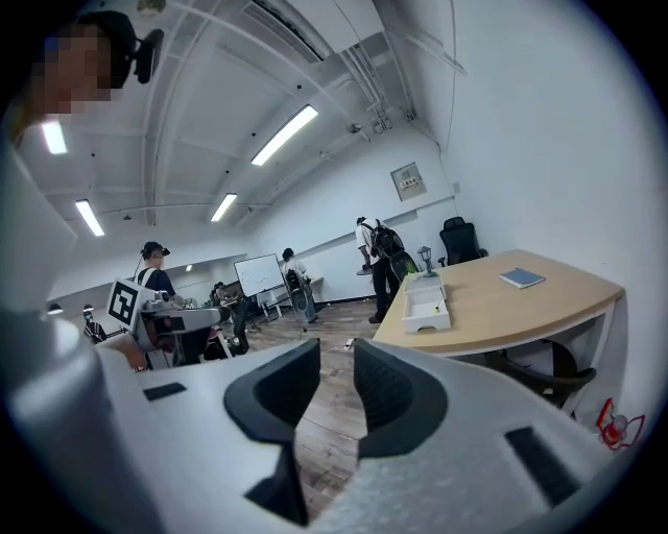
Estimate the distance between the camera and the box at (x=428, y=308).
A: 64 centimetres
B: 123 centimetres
A
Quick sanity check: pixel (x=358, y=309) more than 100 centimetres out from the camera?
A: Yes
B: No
A
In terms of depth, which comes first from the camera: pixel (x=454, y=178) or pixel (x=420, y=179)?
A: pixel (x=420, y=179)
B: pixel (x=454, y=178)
B
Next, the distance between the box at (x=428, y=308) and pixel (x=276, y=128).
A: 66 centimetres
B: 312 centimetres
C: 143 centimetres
B
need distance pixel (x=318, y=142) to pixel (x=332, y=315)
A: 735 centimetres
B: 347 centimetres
B
